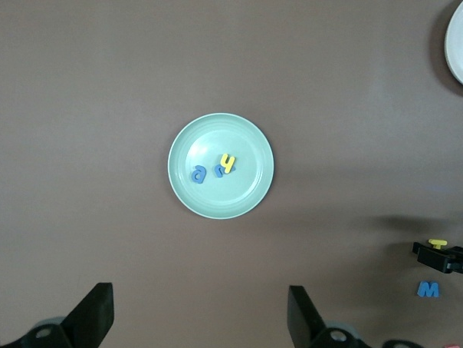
If I wanted my jaws lined up with the round mint-green plastic plate near (x=228, y=196), how far would I slide sideways? Use metres. Return JSON. Use signs: + is right.
Answer:
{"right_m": 0.03}
How far forward until the jaws are level with the round mint-green plastic plate near (x=228, y=196)? Use metres. Return JSON.
Answer:
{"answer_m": 0.42}
